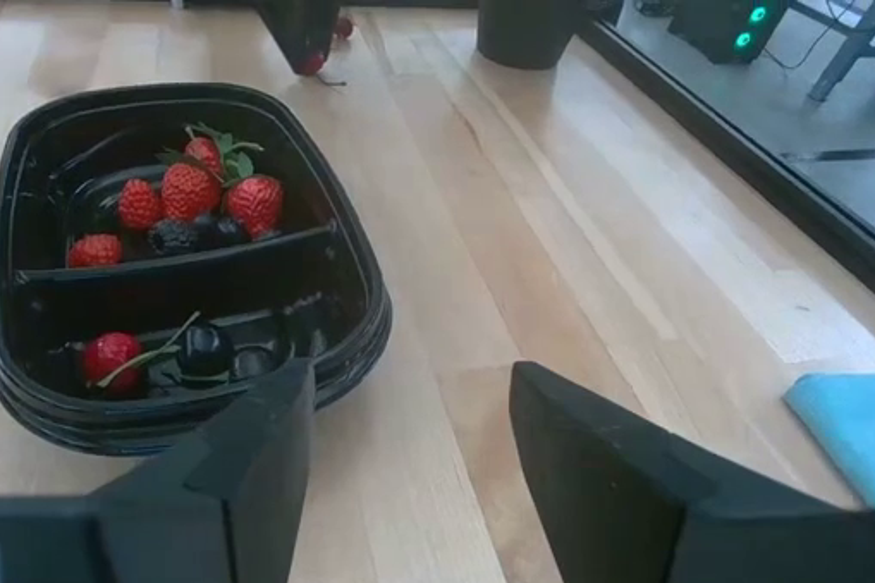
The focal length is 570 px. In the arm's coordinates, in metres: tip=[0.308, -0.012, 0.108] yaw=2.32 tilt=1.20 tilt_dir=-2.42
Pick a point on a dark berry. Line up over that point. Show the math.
Dark berry: pixel (205, 351)
Going straight down, the gripper lands: below the image
Gap right in the image ≈ -0.067 m
Gap up in the image ≈ 0.090 m
Image right, in the arm's axes = (cos(yaw), sin(yaw)) = (cos(2.32), sin(2.32)) = (-0.681, 0.732)
Image up, in the arm's axes = (-sin(yaw), cos(yaw)) = (-0.732, -0.681)
Move = gap right · image right + gap up · image up = -0.067 · (-0.681, 0.732) + 0.090 · (-0.732, -0.681) = (-0.020, -0.110) m
Target = tip + move = (0.308, -0.012) + (-0.020, -0.110) = (0.288, -0.122) m
Length of the move = √((-0.020)² + (-0.110)²) = 0.112 m
Already lined up (within 0.02 m)? 0.112 ≥ 0.02, so no
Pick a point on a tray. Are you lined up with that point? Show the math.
Tray: pixel (296, 327)
Going straight down, the gripper lands: below the image
Gap right in the image ≈ -0.032 m
Gap up in the image ≈ 0.125 m
Image right, in the arm's axes = (cos(yaw), sin(yaw)) = (cos(2.32), sin(2.32)) = (-0.681, 0.732)
Image up, in the arm's axes = (-sin(yaw), cos(yaw)) = (-0.732, -0.681)
Move = gap right · image right + gap up · image up = -0.032 · (-0.681, 0.732) + 0.125 · (-0.732, -0.681) = (-0.070, -0.109) m
Target = tip + move = (0.308, -0.012) + (-0.070, -0.109) = (0.238, -0.121) m
Length of the move = √((-0.070)² + (-0.109)²) = 0.130 m
Lined up (within 0.02 m)? 0.130 ≥ 0.02, so no
